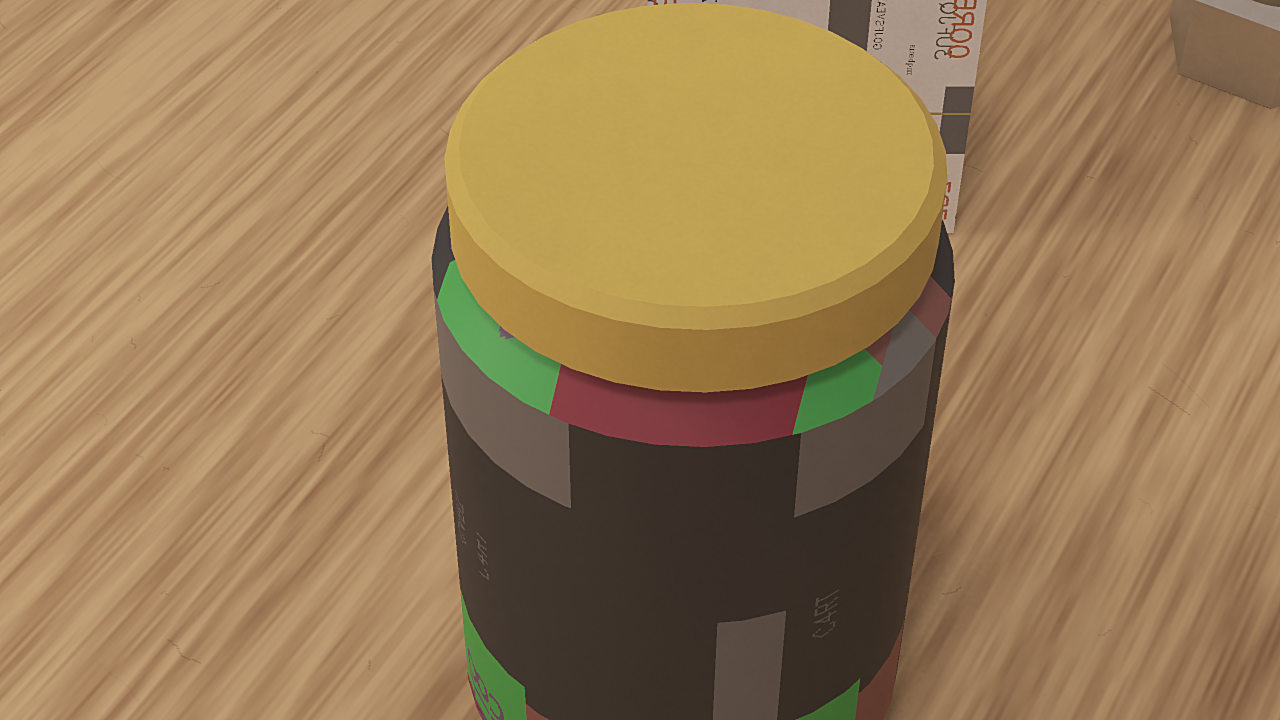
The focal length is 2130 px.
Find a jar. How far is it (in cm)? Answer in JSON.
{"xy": [689, 367], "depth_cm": 26.6}
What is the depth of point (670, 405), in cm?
27.2
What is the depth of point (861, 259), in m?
0.27
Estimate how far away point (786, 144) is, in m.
0.28
